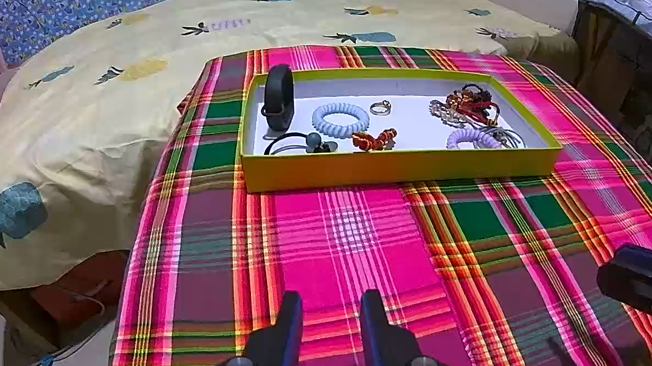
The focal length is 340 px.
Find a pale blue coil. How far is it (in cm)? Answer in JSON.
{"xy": [329, 128], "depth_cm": 29.8}
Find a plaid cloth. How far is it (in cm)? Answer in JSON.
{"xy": [489, 268], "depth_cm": 20.8}
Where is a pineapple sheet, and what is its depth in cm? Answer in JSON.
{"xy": [51, 190], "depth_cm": 39.0}
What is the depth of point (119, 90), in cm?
53.5
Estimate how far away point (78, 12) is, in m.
0.87
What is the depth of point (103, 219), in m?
0.46
